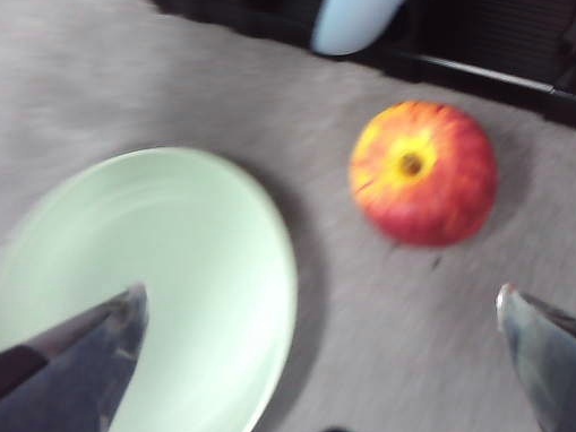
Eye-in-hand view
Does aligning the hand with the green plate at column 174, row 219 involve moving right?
No
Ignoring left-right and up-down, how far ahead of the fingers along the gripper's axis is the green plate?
Approximately 7.4 inches
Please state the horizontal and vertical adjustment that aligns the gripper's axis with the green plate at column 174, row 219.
3.9 inches to the left and 2.3 inches down
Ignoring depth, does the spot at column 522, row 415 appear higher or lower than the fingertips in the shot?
Lower
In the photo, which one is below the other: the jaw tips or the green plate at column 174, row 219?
The jaw tips
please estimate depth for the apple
Approximately 9.1 inches
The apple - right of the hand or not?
Yes
